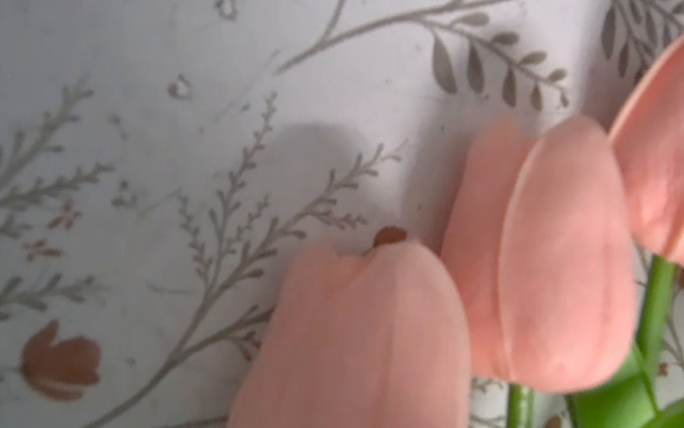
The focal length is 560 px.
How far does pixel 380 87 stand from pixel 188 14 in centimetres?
3.4

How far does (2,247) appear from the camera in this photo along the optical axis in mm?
83

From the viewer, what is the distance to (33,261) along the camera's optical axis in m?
0.08

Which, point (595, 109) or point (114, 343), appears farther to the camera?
point (595, 109)

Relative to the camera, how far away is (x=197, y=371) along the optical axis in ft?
0.31

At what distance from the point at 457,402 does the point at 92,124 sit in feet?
0.21

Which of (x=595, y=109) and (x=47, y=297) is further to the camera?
(x=595, y=109)

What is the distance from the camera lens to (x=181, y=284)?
0.303 ft

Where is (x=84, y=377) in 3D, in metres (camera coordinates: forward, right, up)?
(0.088, -0.040, -0.024)

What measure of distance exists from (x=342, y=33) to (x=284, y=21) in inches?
0.40

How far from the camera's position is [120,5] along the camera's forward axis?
0.09 metres

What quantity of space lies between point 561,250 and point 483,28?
0.154 ft

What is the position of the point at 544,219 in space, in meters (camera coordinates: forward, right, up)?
(0.083, 0.030, -0.001)

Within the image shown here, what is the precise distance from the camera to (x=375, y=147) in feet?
0.34

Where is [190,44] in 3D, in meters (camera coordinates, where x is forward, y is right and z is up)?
(0.090, -0.023, 0.024)

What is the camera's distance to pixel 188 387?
9.4 cm

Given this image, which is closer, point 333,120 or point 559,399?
point 333,120

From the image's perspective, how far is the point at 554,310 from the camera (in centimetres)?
8.1

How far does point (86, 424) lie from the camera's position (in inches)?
3.49

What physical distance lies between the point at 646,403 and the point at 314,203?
8.4 centimetres
